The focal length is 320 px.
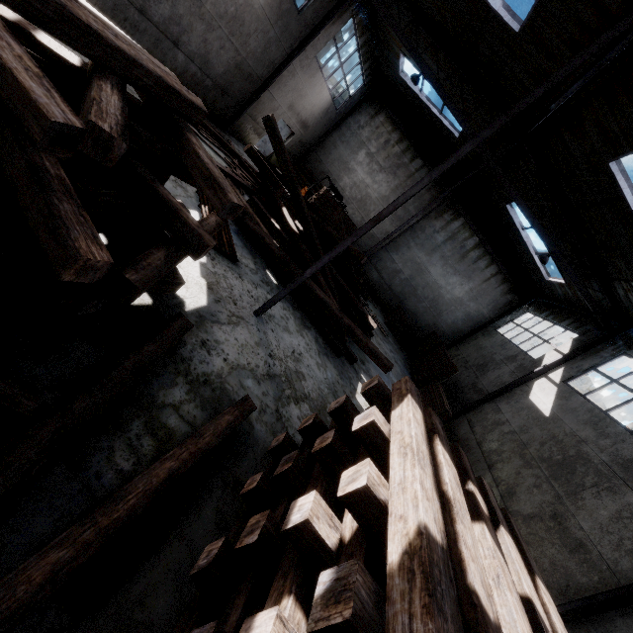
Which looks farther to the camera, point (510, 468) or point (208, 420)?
point (510, 468)

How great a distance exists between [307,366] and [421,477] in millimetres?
4621

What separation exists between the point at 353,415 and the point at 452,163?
3.99 metres

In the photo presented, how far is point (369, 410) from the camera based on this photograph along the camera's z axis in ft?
9.20

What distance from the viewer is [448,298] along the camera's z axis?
20469mm

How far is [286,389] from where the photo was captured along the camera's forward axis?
5.37 metres

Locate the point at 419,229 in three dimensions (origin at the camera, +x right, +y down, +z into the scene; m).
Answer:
(6.56, -5.49, 20.08)

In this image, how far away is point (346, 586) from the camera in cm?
133

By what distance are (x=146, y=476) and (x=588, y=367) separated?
14037 millimetres

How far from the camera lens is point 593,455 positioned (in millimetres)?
8289

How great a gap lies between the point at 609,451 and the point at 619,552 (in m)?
2.70

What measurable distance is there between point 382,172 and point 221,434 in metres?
20.2

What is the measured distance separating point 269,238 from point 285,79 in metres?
9.83

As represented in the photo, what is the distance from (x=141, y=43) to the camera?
8.59 meters

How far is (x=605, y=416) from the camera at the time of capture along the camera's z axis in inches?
356

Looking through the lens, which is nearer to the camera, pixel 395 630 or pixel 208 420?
pixel 395 630

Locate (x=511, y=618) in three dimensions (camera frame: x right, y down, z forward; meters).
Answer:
(1.19, 1.84, 1.93)

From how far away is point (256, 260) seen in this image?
7785 millimetres

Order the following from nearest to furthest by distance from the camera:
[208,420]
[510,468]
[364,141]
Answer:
[208,420] → [510,468] → [364,141]

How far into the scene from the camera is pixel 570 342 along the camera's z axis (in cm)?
1315

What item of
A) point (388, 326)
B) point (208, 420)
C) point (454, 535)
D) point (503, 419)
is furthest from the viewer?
point (388, 326)

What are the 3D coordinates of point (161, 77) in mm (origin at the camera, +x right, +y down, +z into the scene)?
(-1525, -2354, 3119)

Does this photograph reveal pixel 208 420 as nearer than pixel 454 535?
No
